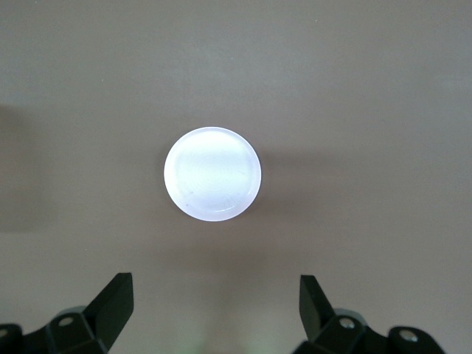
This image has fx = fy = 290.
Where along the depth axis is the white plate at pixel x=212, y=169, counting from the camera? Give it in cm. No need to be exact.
55cm
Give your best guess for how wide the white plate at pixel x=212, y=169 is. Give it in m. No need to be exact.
0.18m
